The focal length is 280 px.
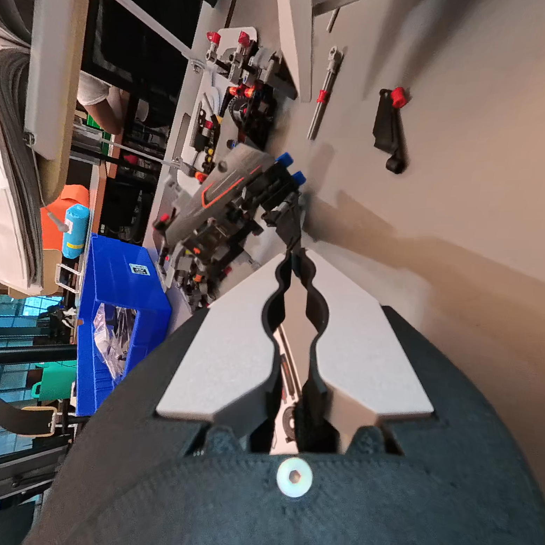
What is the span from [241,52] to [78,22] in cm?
17.4

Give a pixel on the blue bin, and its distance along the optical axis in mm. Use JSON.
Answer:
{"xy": [121, 295], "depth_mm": 440}

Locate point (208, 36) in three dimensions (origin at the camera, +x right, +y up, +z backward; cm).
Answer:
(-5.9, 22.7, -28.7)

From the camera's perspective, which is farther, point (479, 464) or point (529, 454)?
point (529, 454)

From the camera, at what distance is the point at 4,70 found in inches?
10.66

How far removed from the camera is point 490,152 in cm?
12.1

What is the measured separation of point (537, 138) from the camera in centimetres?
10.8

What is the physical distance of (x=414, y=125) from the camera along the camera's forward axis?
0.15m

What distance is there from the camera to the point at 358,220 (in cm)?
17.9

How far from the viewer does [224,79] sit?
15.05 inches

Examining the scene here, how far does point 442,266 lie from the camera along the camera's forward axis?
0.13m

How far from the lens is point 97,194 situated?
1.66 metres

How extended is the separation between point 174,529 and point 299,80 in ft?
0.58

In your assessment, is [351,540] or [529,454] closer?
[351,540]

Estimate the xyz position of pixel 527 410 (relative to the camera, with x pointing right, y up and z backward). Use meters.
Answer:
(0.100, -0.054, -0.099)

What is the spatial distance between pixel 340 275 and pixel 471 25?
146 mm

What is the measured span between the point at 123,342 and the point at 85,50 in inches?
39.33
